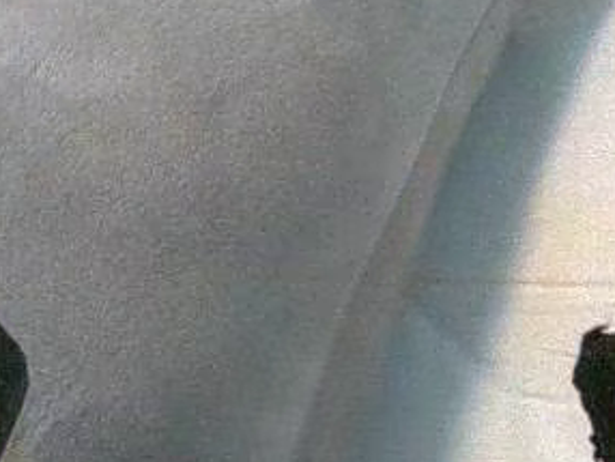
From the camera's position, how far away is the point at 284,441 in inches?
6.09

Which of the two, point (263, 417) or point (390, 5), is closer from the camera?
point (263, 417)

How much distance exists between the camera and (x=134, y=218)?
15.8 centimetres

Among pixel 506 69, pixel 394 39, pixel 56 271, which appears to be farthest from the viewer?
pixel 506 69

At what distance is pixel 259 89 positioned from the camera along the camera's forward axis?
174 mm

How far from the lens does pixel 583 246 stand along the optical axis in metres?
0.234

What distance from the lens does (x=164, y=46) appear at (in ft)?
0.575

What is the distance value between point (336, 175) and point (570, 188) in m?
0.096

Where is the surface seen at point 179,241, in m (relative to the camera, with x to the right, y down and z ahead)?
(-0.024, 0.002, 0.158)

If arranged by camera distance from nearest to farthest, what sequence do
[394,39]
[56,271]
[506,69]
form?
[56,271], [394,39], [506,69]

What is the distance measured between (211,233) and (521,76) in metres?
0.140

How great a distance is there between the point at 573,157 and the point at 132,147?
0.443 feet

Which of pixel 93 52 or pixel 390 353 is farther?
pixel 390 353

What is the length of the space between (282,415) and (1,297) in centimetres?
5.5

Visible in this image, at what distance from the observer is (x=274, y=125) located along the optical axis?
0.171m

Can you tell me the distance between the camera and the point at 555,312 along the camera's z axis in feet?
0.745

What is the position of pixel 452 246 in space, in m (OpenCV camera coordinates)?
(0.040, 0.004, 0.249)

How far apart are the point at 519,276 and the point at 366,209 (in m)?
0.075

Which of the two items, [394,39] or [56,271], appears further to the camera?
[394,39]

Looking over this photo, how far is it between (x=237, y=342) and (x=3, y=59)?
7.6cm

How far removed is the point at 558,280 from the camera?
0.760ft

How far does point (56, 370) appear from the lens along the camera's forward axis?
0.144m

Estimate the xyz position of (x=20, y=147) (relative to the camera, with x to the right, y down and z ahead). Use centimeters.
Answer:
(-5.5, -1.6, 16.3)
